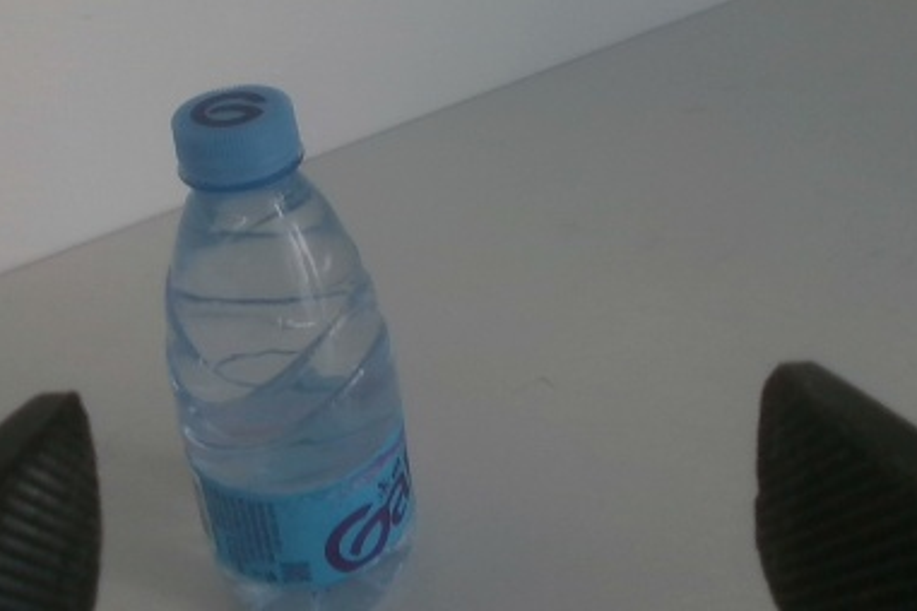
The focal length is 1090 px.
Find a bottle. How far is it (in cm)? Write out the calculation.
Pixel: (285, 383)
Opposite edges: (172, 371), (385, 332)
Size in the image = sqrt((385 - 172)^2 + (371 - 332)^2) = 217 px
True size: about 6.3 cm
Depth = focal length * true size / size in the image = 1090 * 6.3 / 217 = 31.6 cm
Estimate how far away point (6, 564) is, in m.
0.094
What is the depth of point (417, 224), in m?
0.532
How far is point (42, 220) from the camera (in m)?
0.529
